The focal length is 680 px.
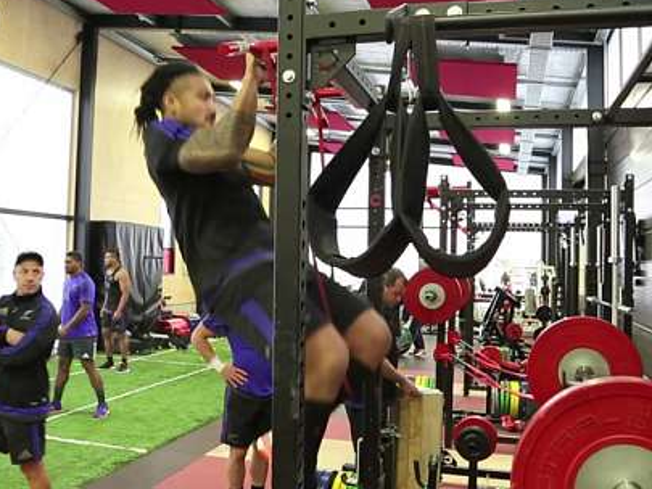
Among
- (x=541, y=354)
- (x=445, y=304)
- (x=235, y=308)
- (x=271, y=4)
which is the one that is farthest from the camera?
(x=271, y=4)

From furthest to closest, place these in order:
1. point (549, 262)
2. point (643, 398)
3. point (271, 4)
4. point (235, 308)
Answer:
point (549, 262) > point (271, 4) > point (235, 308) > point (643, 398)

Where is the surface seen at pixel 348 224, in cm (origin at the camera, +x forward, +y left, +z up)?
(1620, -53, 48)

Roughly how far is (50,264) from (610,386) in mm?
8747

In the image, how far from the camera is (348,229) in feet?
52.6

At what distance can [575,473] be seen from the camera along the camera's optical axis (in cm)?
132

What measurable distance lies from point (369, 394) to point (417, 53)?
114 cm

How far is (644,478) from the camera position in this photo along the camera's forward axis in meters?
1.30

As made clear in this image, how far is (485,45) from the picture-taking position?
8.90 meters

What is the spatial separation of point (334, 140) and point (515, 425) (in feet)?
25.0

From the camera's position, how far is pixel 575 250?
7226mm

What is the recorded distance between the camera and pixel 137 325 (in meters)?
9.61

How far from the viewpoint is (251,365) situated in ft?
9.50

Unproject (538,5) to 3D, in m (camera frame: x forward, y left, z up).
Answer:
(1.37, -0.42, 0.47)

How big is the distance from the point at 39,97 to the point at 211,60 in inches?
91.5

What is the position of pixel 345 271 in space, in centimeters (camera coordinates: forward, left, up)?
(142, -4, -6)

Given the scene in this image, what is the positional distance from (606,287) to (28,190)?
673 cm

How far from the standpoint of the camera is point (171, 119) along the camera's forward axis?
1707 millimetres

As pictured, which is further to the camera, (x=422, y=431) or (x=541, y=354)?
(x=541, y=354)

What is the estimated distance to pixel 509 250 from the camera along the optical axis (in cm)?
1648

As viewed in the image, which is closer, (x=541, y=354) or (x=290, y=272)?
(x=290, y=272)

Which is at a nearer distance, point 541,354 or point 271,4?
point 541,354

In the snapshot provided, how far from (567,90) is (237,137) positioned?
10694 millimetres
